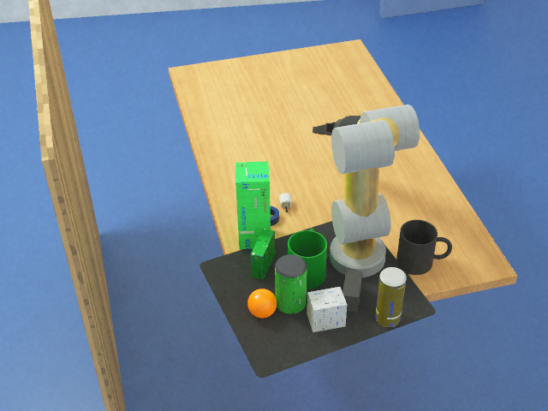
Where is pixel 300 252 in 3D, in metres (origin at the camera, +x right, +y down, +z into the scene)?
(0.060, 0.105, 1.841)

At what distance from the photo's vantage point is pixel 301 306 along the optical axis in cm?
174.3

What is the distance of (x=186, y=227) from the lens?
2880 mm

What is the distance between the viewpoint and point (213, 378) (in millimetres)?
2399

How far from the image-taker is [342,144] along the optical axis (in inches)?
64.49

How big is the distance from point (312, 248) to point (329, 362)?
28.09 inches

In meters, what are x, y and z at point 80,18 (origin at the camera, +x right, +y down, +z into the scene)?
(-0.943, -0.909, 3.988)

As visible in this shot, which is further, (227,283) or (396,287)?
(227,283)

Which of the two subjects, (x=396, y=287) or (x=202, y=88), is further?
(x=202, y=88)

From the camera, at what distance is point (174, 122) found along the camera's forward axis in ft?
10.977

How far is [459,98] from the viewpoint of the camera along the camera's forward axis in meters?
3.445

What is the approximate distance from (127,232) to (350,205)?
1.317m

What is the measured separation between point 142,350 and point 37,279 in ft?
1.587

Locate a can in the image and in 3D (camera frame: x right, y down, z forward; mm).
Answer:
(390,296), at (236, 184, 1654)

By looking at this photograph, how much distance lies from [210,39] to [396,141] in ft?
7.322

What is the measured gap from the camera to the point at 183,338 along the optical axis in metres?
2.511

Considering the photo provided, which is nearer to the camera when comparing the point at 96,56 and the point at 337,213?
the point at 337,213

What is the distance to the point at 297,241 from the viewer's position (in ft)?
5.952
